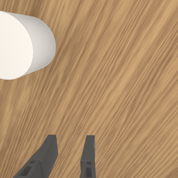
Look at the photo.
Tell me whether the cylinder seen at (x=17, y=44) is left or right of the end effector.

left

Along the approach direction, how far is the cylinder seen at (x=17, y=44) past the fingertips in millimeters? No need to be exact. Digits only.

19

